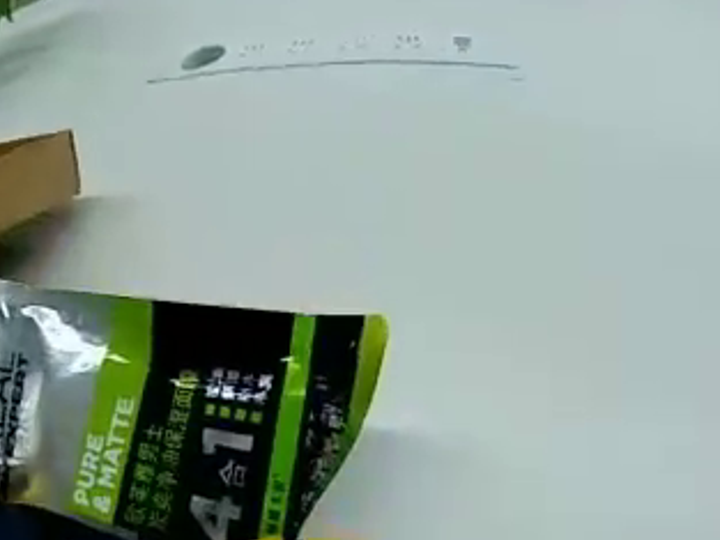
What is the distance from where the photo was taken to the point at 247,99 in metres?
0.312

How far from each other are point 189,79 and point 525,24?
28.0 cm

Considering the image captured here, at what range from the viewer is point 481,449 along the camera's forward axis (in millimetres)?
156

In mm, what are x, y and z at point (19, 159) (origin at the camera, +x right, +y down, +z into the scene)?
(-163, -60, 192)

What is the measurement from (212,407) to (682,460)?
0.553 feet

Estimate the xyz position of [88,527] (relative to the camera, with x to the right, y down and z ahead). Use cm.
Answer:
(-8.8, 8.4, 12.4)

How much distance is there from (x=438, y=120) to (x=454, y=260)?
0.106 meters

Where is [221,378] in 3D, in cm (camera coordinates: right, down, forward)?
(-4.0, 3.1, 13.6)

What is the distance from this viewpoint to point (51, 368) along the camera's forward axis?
0.141m

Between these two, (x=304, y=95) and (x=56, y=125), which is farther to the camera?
(x=56, y=125)

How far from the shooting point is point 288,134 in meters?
0.279

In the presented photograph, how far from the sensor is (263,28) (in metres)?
0.396

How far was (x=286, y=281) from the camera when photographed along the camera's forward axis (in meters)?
0.209

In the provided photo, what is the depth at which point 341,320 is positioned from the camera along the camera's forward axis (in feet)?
0.440

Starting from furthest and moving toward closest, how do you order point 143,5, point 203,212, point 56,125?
1. point 143,5
2. point 56,125
3. point 203,212

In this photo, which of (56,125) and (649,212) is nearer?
(649,212)

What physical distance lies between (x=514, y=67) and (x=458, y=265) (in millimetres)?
187

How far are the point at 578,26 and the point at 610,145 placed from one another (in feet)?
0.600

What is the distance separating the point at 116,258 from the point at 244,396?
0.470 ft

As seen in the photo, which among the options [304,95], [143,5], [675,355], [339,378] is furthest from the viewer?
[143,5]

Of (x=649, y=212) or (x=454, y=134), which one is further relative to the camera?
(x=454, y=134)

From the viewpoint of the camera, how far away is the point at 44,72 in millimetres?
451

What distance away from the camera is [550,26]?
355 mm
